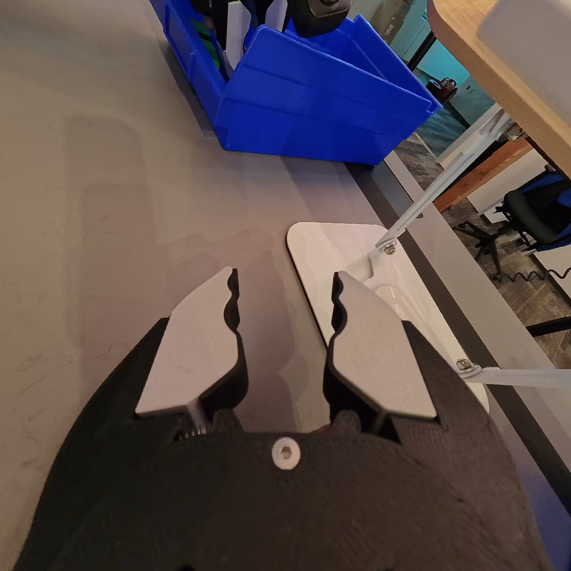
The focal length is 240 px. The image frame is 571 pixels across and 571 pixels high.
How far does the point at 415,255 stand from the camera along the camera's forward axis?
1.029ft

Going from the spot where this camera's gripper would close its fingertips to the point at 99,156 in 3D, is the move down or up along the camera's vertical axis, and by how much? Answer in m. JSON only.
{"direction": "up", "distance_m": 0.087}

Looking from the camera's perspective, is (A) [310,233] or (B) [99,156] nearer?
(B) [99,156]

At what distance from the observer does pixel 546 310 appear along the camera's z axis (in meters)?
2.689

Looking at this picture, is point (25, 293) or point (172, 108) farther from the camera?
point (172, 108)

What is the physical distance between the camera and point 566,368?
2.243m

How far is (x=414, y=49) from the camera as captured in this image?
4.679 metres

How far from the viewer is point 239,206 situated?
0.708 feet

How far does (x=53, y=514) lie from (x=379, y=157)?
440 mm

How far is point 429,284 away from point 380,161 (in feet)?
0.689

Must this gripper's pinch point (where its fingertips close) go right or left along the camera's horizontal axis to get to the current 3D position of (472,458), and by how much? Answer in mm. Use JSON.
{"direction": "right", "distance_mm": 41}

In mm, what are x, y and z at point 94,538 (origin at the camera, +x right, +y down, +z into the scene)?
(-31, 42, 40)

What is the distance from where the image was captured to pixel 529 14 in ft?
0.308

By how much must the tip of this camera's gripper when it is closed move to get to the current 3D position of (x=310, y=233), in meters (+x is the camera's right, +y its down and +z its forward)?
(0.024, -0.043, 0.091)

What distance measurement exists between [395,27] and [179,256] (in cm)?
694.9

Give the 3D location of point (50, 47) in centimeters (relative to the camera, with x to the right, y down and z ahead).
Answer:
(-19.9, -20.1, 20.2)

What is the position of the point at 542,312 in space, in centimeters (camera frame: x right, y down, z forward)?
(278.2, 29.5, 259.5)

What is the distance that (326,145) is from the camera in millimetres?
292

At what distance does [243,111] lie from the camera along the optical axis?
8.16 inches

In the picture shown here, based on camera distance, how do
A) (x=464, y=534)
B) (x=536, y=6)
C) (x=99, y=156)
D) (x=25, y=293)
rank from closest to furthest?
1. (x=464, y=534)
2. (x=536, y=6)
3. (x=25, y=293)
4. (x=99, y=156)

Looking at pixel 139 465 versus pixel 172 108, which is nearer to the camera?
pixel 139 465

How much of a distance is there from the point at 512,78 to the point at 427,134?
16.344ft

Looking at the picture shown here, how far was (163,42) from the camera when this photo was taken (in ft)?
0.920

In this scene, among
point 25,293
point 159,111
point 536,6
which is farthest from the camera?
point 159,111

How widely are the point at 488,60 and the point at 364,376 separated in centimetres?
15.6

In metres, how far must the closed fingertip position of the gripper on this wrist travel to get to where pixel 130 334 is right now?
0.095

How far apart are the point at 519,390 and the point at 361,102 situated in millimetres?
365
